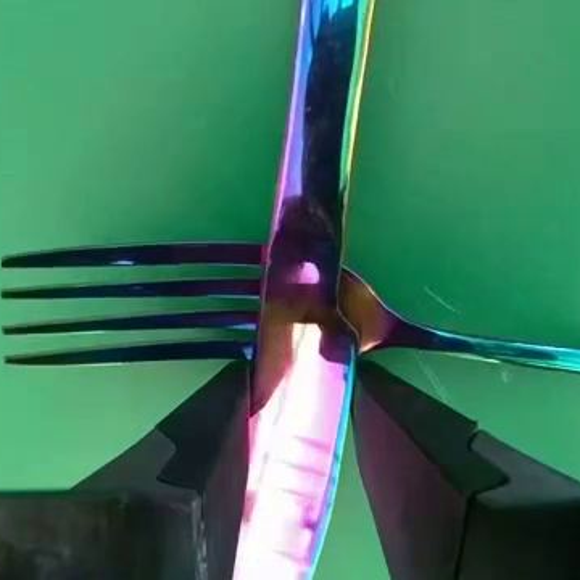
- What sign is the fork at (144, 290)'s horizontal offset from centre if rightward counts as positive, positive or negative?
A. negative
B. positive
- A. negative
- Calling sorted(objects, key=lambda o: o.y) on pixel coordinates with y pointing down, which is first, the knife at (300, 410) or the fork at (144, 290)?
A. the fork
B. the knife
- A. the fork
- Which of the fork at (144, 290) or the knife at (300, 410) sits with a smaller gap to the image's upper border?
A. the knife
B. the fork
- B. the fork
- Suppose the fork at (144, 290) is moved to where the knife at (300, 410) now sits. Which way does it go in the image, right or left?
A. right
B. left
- A. right
